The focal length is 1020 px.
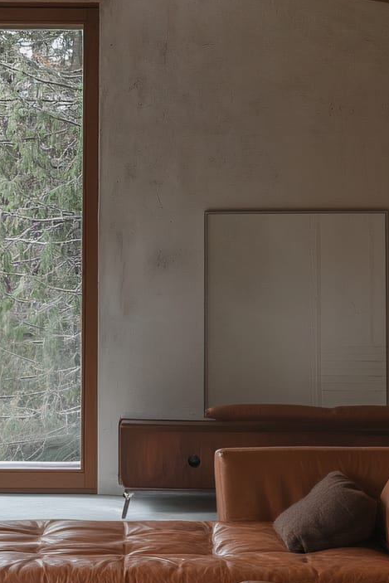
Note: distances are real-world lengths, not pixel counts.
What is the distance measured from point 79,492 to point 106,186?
6.75 ft

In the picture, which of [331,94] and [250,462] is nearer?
[250,462]

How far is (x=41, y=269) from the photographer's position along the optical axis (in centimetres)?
683

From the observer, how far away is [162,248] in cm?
683

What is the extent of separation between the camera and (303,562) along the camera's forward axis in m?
3.57

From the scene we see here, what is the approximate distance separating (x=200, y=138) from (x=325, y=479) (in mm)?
3378

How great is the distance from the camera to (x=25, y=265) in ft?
22.4

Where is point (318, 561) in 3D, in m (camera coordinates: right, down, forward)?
(0.42, 0.94, 3.57)

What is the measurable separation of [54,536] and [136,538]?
12.8 inches

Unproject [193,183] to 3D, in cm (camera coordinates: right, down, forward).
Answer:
(-1, -73, 685)

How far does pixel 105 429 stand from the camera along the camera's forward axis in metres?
6.78

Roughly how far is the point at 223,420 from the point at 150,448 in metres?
0.47

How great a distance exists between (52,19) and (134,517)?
3.33 metres

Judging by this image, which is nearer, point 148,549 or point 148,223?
point 148,549

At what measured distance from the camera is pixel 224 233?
6856mm

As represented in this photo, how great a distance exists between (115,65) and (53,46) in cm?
45

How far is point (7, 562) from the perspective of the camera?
3.55 m

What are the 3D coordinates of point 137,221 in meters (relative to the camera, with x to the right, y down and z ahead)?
(-0.39, -0.47, 6.83)

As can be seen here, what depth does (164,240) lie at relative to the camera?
22.4ft

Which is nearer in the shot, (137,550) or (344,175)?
(137,550)

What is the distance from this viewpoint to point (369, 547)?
12.6 ft
